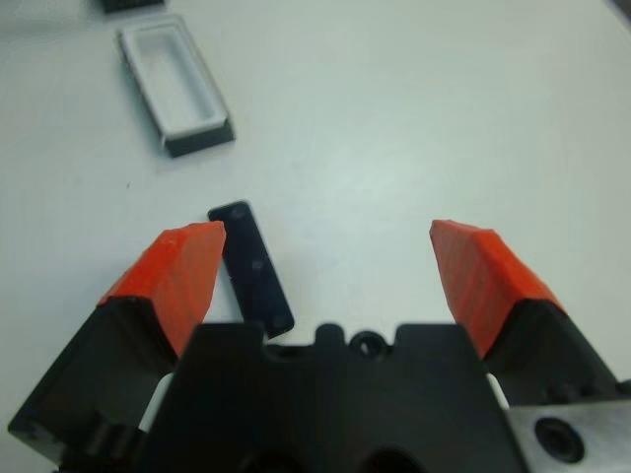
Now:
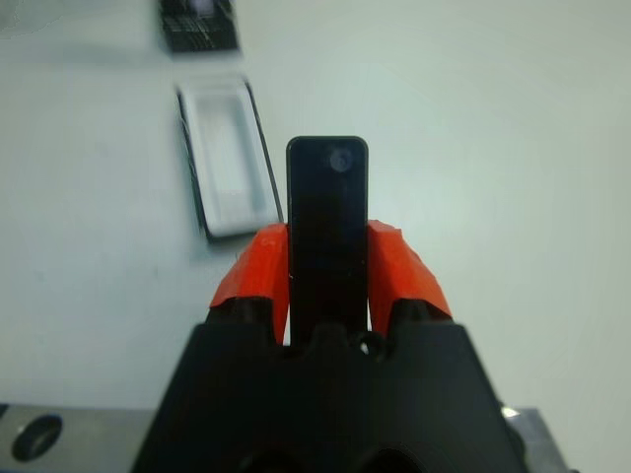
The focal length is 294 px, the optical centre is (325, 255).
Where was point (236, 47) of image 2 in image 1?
[162, 2]
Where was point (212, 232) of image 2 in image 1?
[168, 137]
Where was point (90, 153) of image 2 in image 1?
[48, 105]
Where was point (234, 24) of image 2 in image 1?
out of view
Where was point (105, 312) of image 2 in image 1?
[91, 229]
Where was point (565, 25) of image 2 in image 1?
out of view
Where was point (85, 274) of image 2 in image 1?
[65, 202]
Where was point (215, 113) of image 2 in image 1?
[153, 48]
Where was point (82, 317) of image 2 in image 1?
[71, 237]
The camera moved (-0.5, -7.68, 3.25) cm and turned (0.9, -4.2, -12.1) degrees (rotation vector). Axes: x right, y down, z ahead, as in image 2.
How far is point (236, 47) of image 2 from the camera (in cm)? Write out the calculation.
In image 1: (162, 2)
Lens distortion: too large to triangulate
Estimated depth ≈ 21.7 cm
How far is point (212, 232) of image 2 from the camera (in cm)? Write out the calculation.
In image 1: (168, 137)
Lens distortion: small
Corrected for the turn = (168, 137) rotated by (-0.9, 4.2, 12.1) degrees = (222, 119)
Shift in y = 119 - 232 = -113 px
Pixels from centre = 119 - 255 = -136 px
Depth = (focal length · move down - pixels from centre · move ahead) / shift = (294 · (-7.68) - (-136) · 3.25) / (-113) = (-2257.92 - (-442)) / (-113) = -1815.92 / (-113) = 16.1 cm
